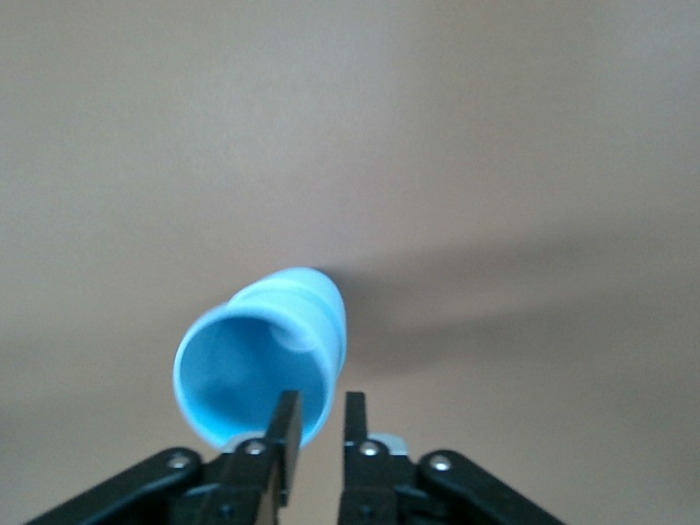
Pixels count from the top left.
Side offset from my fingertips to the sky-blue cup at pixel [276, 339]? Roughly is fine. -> About 2 inches to the left.
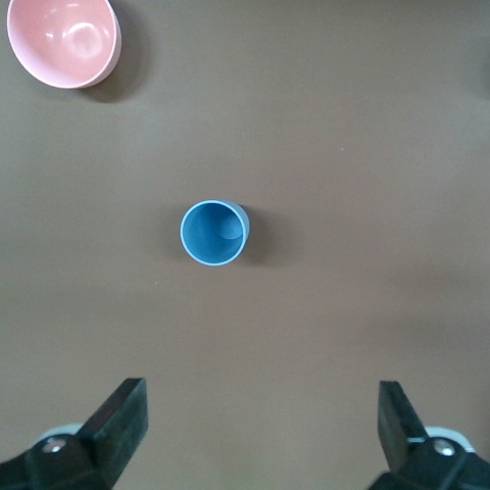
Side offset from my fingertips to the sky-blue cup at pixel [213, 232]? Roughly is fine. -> About 4 inches to the left.
